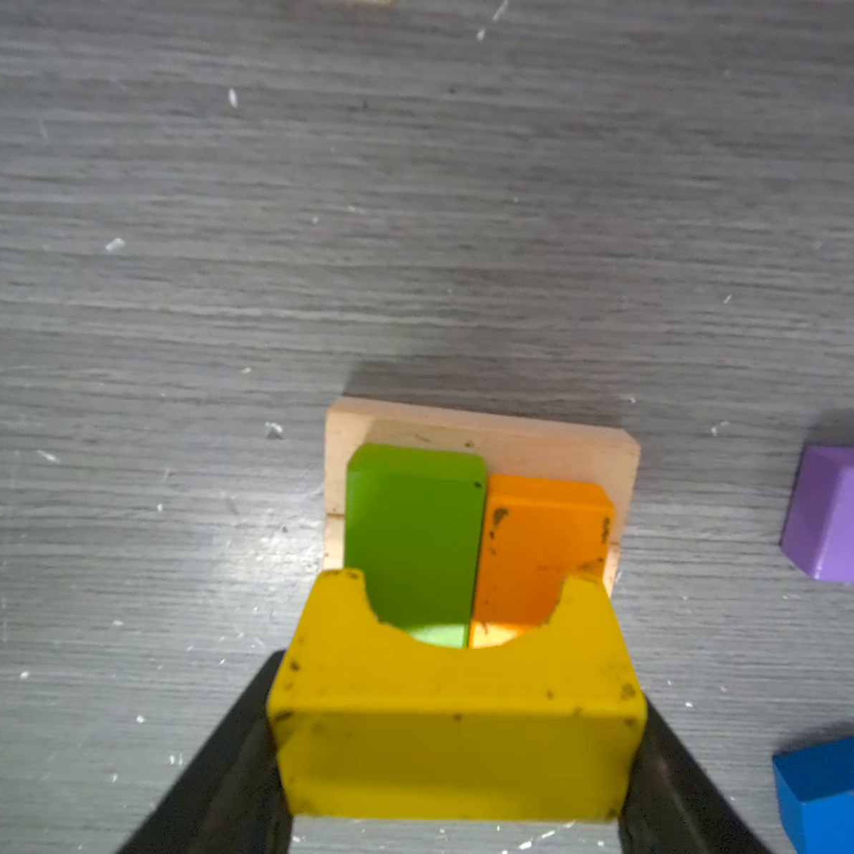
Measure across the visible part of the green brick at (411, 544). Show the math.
True size: about 2.9 cm
Edge pixels: (345, 537), (477, 552)
Apparent size = sqrt((477 - 345)^2 + (552 - 537)^2) = 133 px
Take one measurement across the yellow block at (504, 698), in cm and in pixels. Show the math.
True size: about 5.6 cm
Edge pixels: (272, 690), (644, 704)
Apparent size = sqrt((644 - 272)^2 + (704 - 690)^2) = 372 px
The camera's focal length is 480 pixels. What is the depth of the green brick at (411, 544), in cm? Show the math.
Distance from the camera = focal length * true size / apparent size = 480 * 2.9 / 133 = 10.5 cm
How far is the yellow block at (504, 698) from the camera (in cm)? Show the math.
Distance from the camera = focal length * true size / apparent size = 480 * 5.6 / 372 = 7.2 cm
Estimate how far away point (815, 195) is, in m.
0.113
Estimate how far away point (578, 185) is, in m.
0.111
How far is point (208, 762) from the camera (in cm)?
6.1
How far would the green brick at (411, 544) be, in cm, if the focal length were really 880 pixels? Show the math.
Distance from the camera = focal length * true size / apparent size = 880 * 2.9 / 133 = 19.2 cm
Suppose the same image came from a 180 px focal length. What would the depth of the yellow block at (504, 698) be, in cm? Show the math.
Distance from the camera = focal length * true size / apparent size = 180 * 5.6 / 372 = 2.7 cm
